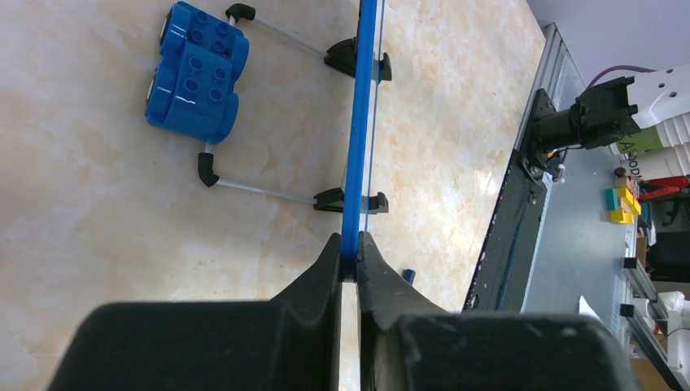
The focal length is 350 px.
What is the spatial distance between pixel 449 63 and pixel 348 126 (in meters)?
0.226

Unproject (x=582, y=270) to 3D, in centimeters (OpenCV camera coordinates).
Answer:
(45.7, 14.9, 68.7)

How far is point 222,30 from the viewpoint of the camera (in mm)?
268

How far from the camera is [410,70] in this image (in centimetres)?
43.8

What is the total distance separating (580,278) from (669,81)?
1.251ft

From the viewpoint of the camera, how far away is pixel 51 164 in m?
0.211

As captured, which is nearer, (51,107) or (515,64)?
(51,107)

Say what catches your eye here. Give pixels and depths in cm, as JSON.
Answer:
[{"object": "board", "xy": [357, 138], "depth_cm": 12.3}]

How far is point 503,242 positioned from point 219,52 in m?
0.449

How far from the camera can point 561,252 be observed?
0.637m

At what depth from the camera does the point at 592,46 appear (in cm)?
77.0

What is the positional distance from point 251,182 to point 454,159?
0.288 meters

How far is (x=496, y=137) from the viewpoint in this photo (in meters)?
0.550

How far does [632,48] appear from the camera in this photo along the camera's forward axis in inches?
29.02

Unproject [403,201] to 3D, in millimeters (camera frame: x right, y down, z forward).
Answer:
(59, 7, 399)

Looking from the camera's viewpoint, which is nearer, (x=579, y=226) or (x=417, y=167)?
(x=417, y=167)

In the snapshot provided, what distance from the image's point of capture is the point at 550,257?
60.7cm

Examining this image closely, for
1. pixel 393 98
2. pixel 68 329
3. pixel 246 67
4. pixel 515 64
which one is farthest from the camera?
pixel 515 64
